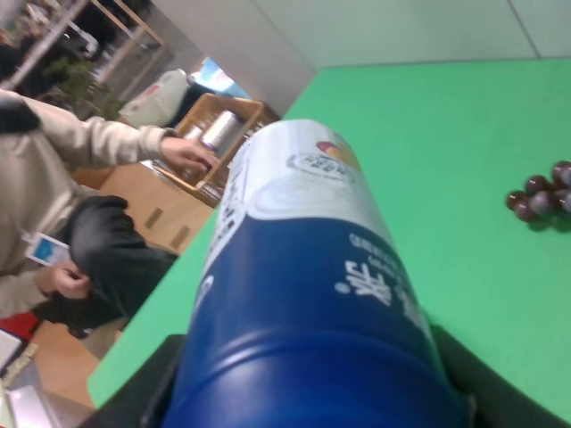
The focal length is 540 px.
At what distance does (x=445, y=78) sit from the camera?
644 millimetres

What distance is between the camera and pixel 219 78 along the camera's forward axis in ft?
4.79

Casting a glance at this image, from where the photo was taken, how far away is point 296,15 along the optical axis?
76.9 centimetres

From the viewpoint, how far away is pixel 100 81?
3994mm

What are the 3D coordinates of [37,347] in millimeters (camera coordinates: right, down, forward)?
(-1290, 687, 2840)

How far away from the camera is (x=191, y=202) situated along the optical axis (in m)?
2.56

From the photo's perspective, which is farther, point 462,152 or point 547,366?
point 462,152

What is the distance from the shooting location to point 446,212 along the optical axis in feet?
1.71

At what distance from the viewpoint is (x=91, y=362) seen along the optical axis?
7.865 ft

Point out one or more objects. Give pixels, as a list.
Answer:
- can (312, 295)

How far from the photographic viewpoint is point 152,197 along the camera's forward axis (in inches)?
112.99

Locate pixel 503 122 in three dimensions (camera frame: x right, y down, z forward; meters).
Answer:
(0.215, -0.091, 0.544)

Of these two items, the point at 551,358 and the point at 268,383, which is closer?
the point at 268,383

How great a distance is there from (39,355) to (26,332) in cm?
30.2

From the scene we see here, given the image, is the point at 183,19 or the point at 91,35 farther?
the point at 91,35

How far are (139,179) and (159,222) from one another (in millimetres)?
573

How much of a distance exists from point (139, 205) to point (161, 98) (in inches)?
56.57

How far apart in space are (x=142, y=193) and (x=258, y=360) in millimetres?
3012
